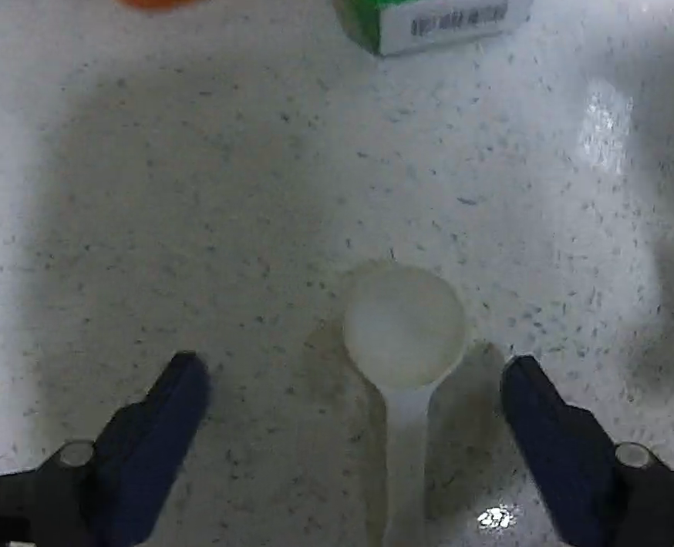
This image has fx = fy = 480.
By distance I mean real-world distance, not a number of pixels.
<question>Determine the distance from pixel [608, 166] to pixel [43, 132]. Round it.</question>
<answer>~19 centimeters</answer>
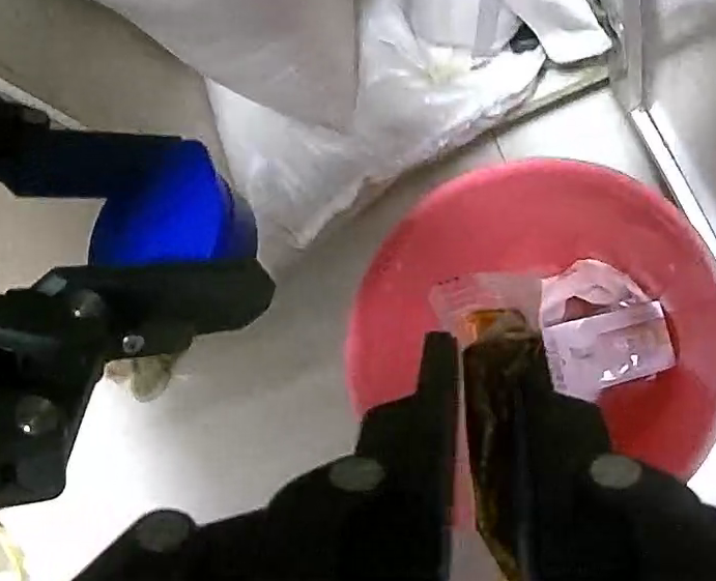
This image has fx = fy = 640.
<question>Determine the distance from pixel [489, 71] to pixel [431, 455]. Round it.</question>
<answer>~42 centimeters</answer>
